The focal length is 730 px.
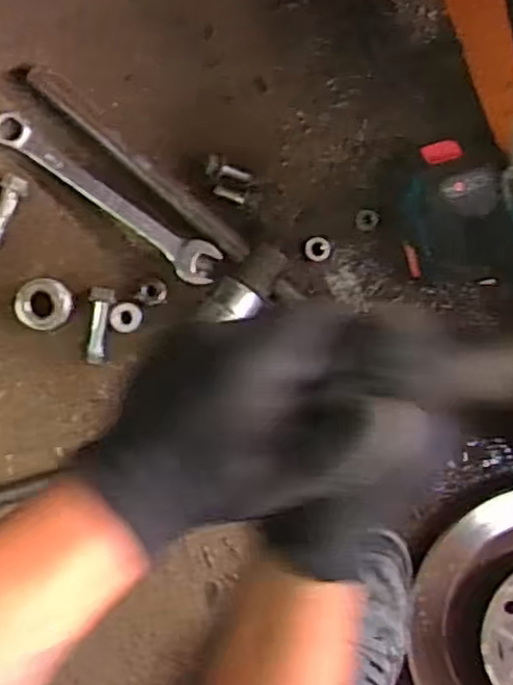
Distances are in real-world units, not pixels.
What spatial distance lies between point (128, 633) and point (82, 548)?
0.349m

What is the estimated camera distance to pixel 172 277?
0.589 m

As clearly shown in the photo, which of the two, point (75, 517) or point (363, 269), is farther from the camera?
point (363, 269)

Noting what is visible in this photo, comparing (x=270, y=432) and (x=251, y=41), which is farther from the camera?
(x=251, y=41)

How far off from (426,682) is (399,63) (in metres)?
0.518

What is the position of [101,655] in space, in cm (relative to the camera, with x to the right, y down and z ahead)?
(-12.6, 25.5, 60.4)

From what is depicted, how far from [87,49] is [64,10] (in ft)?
0.113

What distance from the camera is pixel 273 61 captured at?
23.76 inches

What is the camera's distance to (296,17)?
1.970ft

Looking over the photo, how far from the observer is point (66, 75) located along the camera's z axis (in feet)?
1.908

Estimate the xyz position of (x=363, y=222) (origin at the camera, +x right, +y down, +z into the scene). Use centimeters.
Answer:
(9.0, -10.0, 60.6)

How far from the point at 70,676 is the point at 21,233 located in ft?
1.175

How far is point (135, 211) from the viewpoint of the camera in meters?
0.580

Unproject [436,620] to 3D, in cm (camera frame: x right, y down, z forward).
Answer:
(15.2, 23.4, 61.7)

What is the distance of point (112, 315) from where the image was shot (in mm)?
588

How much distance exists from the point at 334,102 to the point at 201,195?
0.138 meters

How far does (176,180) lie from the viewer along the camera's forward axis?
58.8 centimetres

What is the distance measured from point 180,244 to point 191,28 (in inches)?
7.11

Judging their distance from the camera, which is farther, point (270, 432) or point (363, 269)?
point (363, 269)

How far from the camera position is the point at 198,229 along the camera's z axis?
578mm

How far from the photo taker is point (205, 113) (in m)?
0.602
